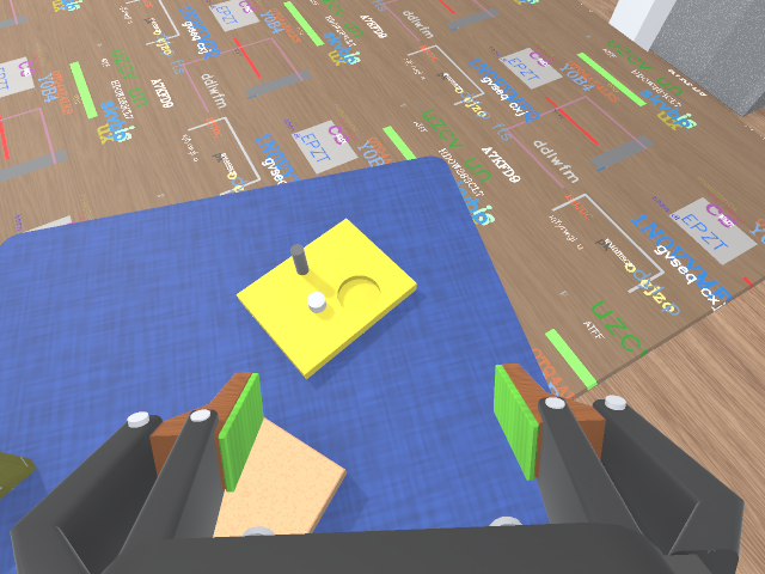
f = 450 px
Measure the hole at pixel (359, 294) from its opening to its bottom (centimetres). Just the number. 0.6
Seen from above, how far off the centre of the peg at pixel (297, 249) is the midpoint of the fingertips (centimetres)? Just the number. 15.2
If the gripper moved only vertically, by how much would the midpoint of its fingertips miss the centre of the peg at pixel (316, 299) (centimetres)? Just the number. 11.8
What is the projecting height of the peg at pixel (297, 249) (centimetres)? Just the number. 2.8
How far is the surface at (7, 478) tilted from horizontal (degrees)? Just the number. 90
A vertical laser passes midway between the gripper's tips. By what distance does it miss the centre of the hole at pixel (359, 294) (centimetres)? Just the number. 12.0
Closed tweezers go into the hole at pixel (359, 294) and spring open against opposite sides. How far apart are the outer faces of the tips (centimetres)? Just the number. 3.3
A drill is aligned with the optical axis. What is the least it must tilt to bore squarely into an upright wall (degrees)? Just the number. 61
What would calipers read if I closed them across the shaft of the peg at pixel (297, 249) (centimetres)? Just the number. 1.0
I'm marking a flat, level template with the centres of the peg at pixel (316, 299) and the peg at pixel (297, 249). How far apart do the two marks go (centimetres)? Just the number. 3.3
